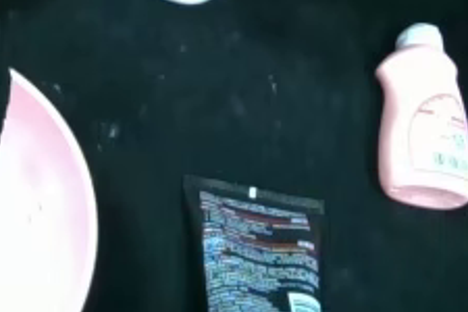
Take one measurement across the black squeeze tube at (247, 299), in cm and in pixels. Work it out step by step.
Physical span ≈ 5.1 cm
Edge pixels: (206, 299), (319, 299)
Span in the image = 319 - 206 = 113 px
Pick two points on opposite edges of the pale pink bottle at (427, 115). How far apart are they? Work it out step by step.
Physical span ≈ 4.7 cm
Edge pixels: (384, 117), (465, 115)
Span in the image = √((465 - 384)² + (117 - 115)²) = 81 px
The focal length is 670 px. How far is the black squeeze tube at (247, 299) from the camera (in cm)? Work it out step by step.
Distance = focal length × physical span / span in the image = 670 × 5.1 / 113 = 30.2 cm
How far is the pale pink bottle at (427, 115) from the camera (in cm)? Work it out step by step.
Distance = focal length × physical span / span in the image = 670 × 4.7 / 81 = 38.9 cm
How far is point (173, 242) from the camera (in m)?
0.317
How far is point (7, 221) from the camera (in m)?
0.286
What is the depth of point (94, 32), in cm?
36.0
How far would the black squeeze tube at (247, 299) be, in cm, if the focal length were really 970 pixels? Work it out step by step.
Distance = focal length × physical span / span in the image = 970 × 5.1 / 113 = 43.8 cm
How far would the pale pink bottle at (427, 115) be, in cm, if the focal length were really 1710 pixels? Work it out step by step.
Distance = focal length × physical span / span in the image = 1710 × 4.7 / 81 = 99.2 cm
